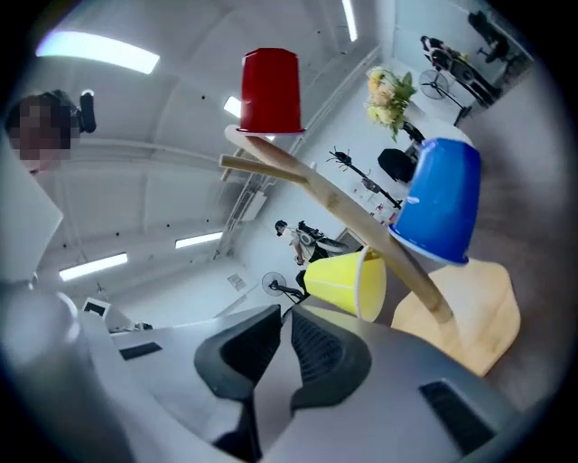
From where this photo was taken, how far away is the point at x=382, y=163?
~90.0 inches.
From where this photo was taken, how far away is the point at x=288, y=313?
~155.6 inches.
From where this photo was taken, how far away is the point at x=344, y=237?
~124.9 inches.
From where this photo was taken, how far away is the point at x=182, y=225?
~103.8 inches.
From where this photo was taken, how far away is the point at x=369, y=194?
~101.6 inches.
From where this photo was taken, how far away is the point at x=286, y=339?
~17.4 inches.
